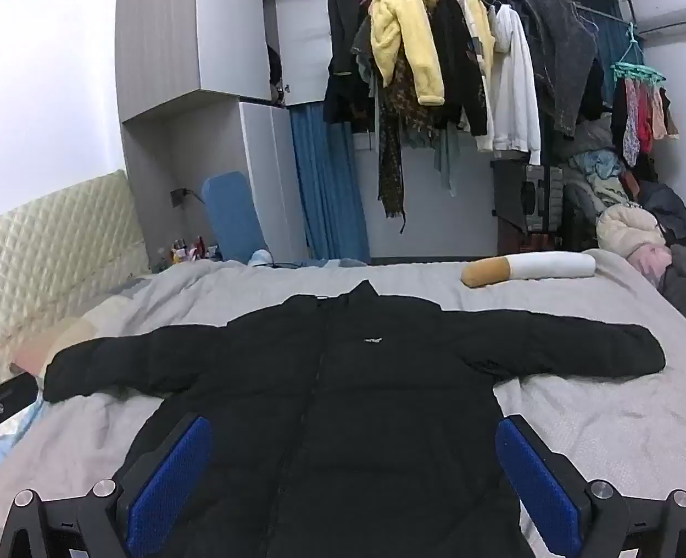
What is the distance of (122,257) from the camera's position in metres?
1.232

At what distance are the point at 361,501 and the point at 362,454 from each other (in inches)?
2.91

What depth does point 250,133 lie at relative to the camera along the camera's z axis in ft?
5.194

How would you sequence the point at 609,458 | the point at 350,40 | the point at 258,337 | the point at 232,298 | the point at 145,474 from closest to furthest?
1. the point at 145,474
2. the point at 609,458
3. the point at 258,337
4. the point at 232,298
5. the point at 350,40

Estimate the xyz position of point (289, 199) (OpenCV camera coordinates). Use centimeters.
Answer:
(-35.0, -52.4, 215.4)

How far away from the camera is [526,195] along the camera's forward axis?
1.712 m

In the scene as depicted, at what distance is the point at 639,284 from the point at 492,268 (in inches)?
19.27

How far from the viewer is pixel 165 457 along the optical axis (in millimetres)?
78

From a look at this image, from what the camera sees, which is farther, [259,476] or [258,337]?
[258,337]

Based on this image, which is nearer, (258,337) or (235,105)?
(258,337)

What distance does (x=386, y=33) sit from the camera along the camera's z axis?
1101 millimetres

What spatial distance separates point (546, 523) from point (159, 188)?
6.055 ft

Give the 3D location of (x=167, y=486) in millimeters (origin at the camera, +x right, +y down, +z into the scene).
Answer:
(-50, 56, 72)

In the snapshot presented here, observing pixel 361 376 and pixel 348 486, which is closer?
pixel 348 486

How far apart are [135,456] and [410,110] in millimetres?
1418

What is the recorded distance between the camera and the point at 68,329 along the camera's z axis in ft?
2.494

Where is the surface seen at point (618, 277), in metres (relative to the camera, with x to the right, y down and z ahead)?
(0.832, -0.033, 0.776)

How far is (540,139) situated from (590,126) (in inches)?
29.86

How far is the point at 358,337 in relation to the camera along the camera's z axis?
0.666m

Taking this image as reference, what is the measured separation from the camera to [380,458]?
0.378 metres

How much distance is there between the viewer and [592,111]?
1417 millimetres

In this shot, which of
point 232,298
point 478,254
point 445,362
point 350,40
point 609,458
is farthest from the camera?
point 478,254

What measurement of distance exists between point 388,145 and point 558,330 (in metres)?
1.218
